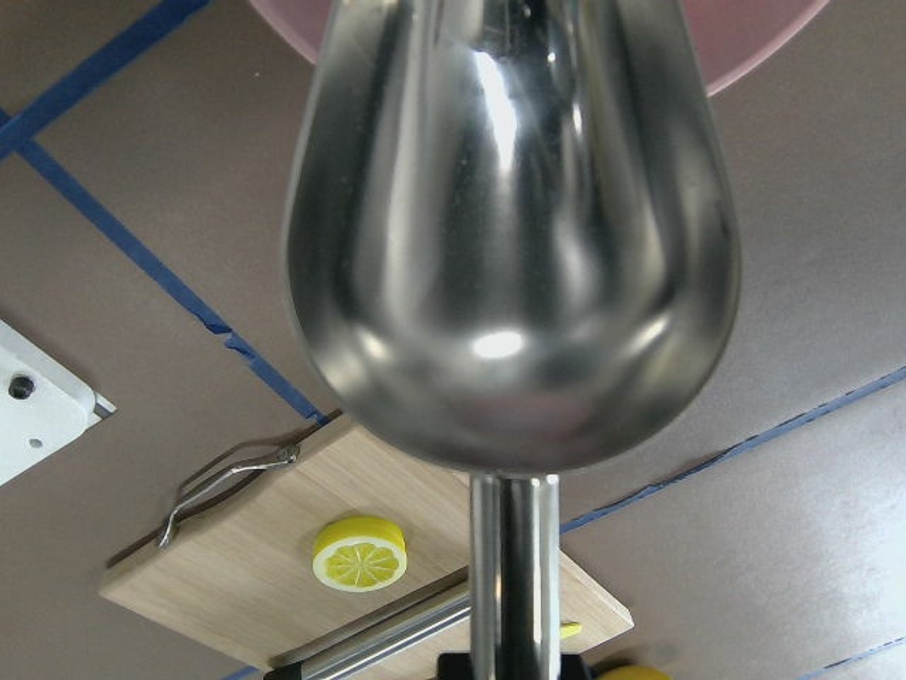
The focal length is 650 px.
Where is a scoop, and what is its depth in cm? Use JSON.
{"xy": [510, 241], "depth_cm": 9.3}
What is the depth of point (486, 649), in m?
0.11
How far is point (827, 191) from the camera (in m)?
0.33
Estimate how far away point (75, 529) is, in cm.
41.1
